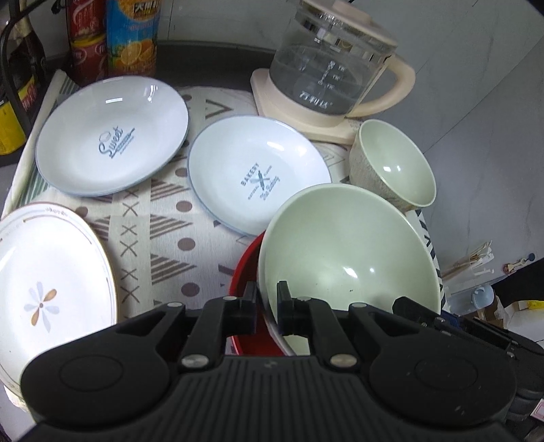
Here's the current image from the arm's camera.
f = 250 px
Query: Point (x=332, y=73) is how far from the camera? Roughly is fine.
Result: About 10 inches
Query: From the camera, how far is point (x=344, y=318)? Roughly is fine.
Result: About 4 inches
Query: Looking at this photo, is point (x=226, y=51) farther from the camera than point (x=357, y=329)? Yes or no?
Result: Yes
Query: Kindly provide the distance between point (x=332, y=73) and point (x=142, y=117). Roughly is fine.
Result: About 10 inches
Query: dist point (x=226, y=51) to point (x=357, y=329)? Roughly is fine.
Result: About 18 inches
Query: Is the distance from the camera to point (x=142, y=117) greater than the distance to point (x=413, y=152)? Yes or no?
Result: No
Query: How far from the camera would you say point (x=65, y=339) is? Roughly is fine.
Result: About 6 inches
